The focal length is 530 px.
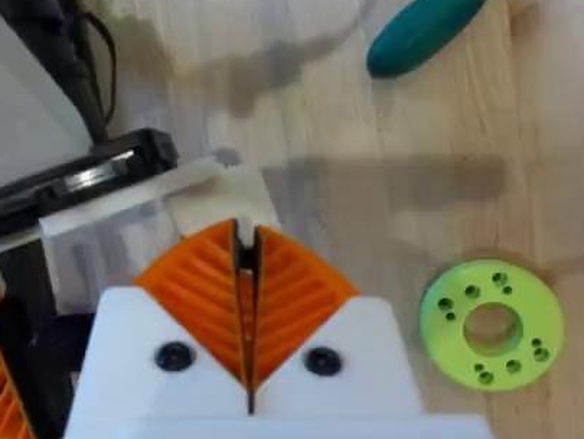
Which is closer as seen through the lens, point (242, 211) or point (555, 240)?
point (242, 211)

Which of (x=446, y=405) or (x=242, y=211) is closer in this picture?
(x=242, y=211)

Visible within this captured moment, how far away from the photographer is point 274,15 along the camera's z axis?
36.6 centimetres

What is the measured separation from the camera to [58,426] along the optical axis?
0.787 feet

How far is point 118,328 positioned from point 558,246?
1.083 feet

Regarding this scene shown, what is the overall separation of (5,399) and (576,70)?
14.97 inches

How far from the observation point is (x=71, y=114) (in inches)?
7.12

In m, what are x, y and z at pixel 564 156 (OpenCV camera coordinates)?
(0.178, -0.041, 0.366)

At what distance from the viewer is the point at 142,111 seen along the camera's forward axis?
381 millimetres

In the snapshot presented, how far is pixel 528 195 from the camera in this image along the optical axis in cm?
37.1

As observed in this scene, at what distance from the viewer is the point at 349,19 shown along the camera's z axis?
14.29 inches

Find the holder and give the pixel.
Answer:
(150, 231)

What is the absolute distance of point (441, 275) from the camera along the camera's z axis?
38.1 cm

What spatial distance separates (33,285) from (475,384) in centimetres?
33.4

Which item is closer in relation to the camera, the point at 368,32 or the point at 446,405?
the point at 368,32

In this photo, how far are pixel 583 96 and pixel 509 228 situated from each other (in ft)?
0.32

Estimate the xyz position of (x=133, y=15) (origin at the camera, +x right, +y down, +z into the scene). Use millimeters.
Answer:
(-115, -148, 372)

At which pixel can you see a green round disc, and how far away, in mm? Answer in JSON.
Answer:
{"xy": [490, 324], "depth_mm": 381}

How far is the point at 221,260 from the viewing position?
0.16 metres
